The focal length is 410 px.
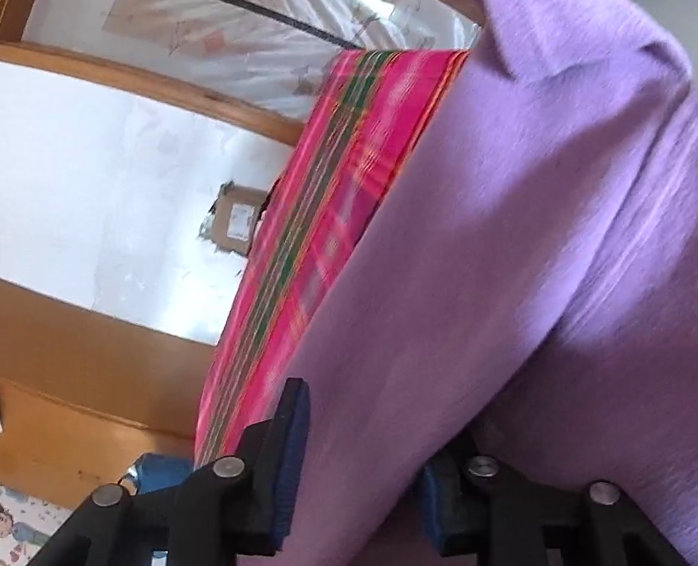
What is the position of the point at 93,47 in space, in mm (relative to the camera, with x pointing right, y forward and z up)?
(-1051, 1209, 961)

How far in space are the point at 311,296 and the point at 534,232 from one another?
23.5 cm

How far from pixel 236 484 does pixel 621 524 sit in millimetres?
74

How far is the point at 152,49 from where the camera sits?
129.5 cm

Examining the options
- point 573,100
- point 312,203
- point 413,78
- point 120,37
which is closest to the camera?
point 573,100

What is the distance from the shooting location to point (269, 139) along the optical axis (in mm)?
1357

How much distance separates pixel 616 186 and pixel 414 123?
170 mm

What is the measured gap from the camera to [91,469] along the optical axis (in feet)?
3.985

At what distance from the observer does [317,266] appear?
322 mm

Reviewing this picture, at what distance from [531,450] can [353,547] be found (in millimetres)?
58

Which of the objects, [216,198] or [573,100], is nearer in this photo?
[573,100]

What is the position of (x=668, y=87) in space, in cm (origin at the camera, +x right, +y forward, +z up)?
(8.6, 7.5, 5.3)

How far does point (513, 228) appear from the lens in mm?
95

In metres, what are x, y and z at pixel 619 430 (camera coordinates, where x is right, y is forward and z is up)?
(0.062, 0.073, -0.034)

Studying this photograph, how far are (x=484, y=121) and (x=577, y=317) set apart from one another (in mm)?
58

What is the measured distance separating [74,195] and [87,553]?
162.9cm

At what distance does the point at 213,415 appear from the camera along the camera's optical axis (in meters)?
0.610

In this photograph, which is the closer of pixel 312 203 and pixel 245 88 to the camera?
pixel 312 203

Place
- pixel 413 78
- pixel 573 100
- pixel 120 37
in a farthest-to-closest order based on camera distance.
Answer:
pixel 120 37
pixel 413 78
pixel 573 100

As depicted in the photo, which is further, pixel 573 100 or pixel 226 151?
pixel 226 151

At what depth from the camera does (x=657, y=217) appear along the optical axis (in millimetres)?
74

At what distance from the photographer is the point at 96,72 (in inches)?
42.38

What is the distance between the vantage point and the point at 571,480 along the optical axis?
0.077m
